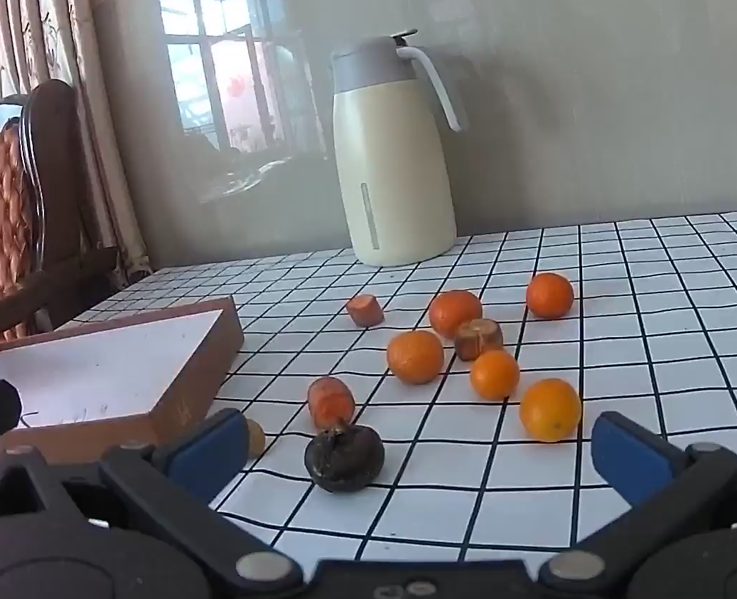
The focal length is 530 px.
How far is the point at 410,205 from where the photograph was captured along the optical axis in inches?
23.83

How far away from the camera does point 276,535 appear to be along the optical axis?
0.249m

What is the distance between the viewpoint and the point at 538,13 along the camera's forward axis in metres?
0.584

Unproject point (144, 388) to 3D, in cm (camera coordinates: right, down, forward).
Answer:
(-20.3, 7.9, 44.5)

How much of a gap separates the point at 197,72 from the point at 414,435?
0.740 metres

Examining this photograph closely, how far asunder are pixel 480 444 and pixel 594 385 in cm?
8.7

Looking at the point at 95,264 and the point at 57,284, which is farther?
the point at 95,264

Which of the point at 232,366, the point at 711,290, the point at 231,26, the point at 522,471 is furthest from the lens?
the point at 231,26

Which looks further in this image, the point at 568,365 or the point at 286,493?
the point at 568,365

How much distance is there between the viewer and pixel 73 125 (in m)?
0.846

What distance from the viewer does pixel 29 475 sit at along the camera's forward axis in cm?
7.2

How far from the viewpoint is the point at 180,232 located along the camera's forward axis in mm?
924

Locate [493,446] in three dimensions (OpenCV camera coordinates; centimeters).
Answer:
(6.8, 8.1, 28.0)

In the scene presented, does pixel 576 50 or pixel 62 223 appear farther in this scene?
pixel 62 223

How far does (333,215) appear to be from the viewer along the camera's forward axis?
79.6 centimetres

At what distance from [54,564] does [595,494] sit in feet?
0.756

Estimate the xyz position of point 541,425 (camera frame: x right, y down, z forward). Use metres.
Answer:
(0.089, 0.066, 0.262)

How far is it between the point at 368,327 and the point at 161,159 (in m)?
0.617

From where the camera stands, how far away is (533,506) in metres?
0.227

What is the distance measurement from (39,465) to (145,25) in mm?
957

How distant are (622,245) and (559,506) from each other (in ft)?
1.282

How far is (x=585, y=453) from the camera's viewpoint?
0.253m

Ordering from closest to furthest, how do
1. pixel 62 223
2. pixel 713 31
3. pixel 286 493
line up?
pixel 286 493 < pixel 713 31 < pixel 62 223
